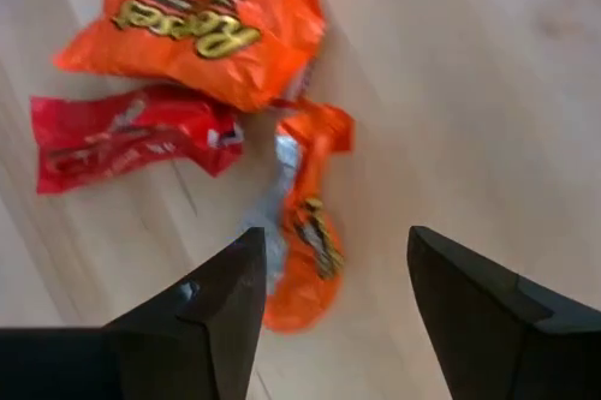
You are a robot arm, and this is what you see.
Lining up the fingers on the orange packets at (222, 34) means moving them 3.7 cm left and 5.6 cm up.
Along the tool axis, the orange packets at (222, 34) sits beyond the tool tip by 2.8 cm.
